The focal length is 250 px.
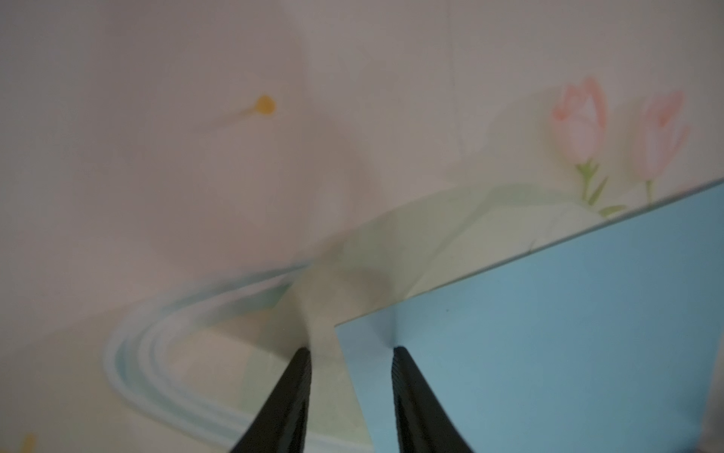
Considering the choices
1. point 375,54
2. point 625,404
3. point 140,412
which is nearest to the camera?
point 375,54

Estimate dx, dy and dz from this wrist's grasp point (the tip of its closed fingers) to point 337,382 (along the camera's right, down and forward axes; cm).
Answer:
(-0.7, 1.0, 0.5)

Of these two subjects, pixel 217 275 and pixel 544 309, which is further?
pixel 544 309

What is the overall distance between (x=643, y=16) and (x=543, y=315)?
102mm

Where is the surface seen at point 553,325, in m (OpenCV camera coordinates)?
(0.086, 0.043, 0.109)

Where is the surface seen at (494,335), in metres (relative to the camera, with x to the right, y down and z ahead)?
(0.059, 0.046, 0.107)

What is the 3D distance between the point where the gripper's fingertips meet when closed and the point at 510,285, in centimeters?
6.7

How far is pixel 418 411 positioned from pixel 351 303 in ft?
0.119

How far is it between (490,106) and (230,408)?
0.445 feet

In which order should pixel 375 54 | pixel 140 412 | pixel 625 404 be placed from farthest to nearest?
1. pixel 625 404
2. pixel 140 412
3. pixel 375 54

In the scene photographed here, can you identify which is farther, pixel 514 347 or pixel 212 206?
pixel 514 347

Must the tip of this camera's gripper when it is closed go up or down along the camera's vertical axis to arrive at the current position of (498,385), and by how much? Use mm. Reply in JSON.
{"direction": "down", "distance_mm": 20}

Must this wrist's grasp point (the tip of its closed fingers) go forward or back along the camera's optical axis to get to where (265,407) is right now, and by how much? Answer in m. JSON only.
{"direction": "back", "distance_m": 0.028}

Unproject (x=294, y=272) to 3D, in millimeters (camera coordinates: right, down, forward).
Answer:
(-20, 17, 85)

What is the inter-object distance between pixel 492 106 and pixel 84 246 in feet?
0.421

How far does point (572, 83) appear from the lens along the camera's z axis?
8.2 centimetres

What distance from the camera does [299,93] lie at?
7.1 cm

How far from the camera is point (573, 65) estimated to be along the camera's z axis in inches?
3.16

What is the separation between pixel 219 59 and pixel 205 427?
0.120m

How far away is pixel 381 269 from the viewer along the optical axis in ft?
0.294

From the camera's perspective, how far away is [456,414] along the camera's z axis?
11.6 cm

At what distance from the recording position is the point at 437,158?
0.268ft

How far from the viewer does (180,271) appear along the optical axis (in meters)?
0.079

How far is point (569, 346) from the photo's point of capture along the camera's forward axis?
0.375 ft

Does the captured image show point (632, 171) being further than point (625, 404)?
No

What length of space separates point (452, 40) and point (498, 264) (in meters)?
0.074

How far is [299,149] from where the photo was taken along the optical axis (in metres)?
0.075
